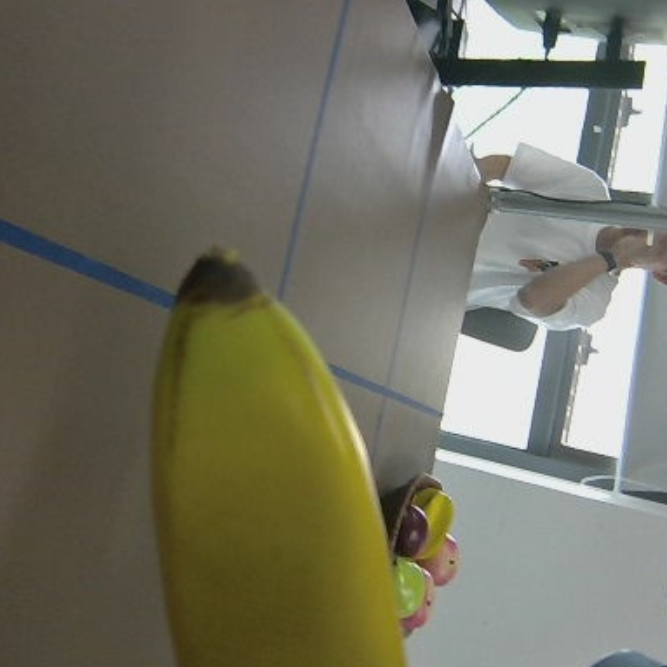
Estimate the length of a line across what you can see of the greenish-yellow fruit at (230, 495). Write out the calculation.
Real size ≈ 3.5 cm
Edge pixels: (155, 507), (370, 475)
Size in pixels = √((370 − 155)² + (507 − 475)²) = 217 px
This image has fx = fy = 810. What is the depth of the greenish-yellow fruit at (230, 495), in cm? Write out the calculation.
Depth = focal length × real size ÷ size in pixels = 810 × 3.5 ÷ 217 = 13.1 cm
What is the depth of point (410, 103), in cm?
92.6
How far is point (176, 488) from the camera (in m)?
0.128
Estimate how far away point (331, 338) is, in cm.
82.2
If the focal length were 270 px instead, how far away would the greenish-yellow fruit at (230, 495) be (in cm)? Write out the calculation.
Depth = focal length × real size ÷ size in pixels = 270 × 3.5 ÷ 217 = 4.4 cm
